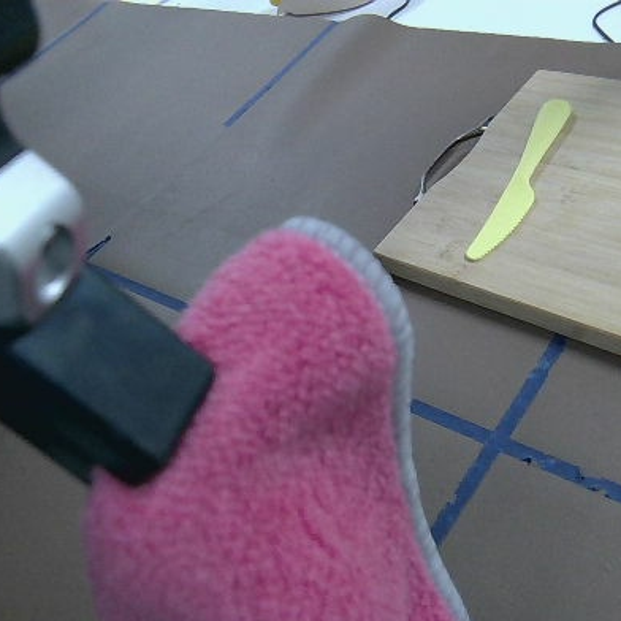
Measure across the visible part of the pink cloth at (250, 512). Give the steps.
Real size ≈ 6.5 cm
Edges: (87, 546), (413, 480)
Apparent size = √((413 - 87)² + (546 - 480)²) = 333 px
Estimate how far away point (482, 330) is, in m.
0.473
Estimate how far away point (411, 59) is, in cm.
70.0
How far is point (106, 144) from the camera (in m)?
0.763
